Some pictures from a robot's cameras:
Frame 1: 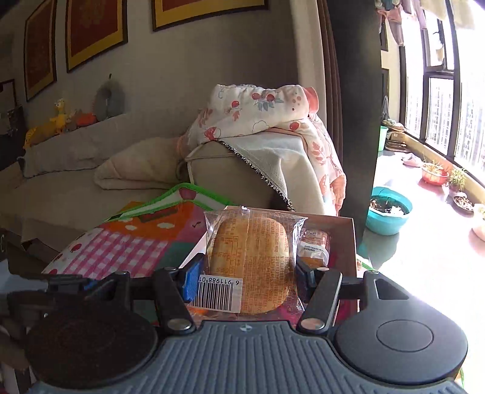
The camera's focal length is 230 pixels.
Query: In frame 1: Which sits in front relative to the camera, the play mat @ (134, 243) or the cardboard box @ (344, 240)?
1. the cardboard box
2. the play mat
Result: 1
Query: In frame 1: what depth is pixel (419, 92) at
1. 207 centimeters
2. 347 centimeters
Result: 1
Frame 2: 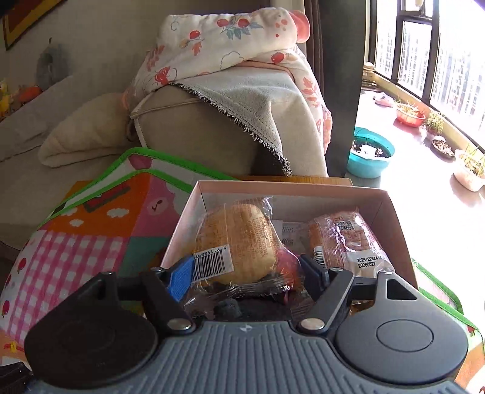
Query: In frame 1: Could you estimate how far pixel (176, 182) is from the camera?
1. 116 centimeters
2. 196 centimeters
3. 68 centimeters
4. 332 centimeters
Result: 3
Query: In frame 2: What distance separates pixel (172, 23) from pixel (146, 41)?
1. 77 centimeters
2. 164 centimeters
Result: 1
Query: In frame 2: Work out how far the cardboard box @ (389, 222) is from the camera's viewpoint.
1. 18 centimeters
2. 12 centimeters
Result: 1
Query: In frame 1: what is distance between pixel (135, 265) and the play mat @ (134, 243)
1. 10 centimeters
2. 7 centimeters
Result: 2
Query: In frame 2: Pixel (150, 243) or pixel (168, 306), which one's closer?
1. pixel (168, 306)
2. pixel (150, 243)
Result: 1
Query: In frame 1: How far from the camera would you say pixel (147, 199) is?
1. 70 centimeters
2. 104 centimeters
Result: 1
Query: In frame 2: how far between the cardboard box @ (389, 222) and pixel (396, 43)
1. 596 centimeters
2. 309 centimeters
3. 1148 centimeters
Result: 2
